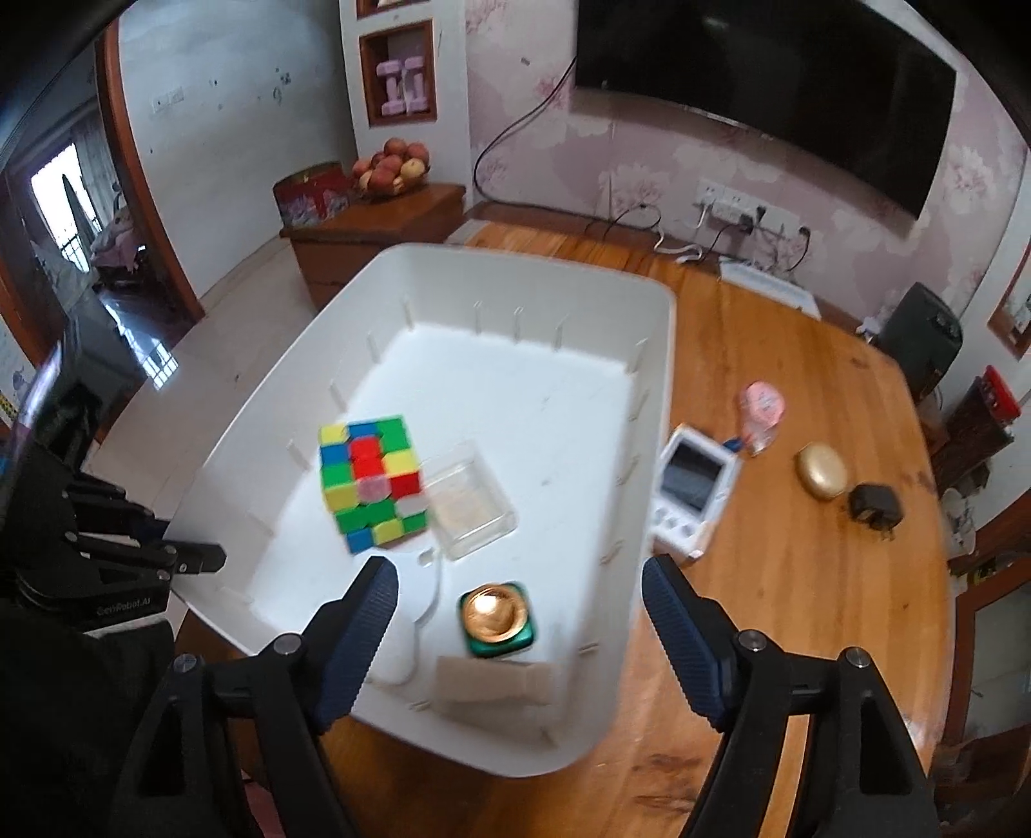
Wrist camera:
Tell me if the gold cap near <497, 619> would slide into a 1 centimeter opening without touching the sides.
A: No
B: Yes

A

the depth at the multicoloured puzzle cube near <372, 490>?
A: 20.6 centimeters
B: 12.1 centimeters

A

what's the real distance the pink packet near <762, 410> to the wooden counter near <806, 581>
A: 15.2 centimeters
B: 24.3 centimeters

A

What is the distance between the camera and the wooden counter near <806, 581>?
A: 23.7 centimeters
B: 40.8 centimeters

A

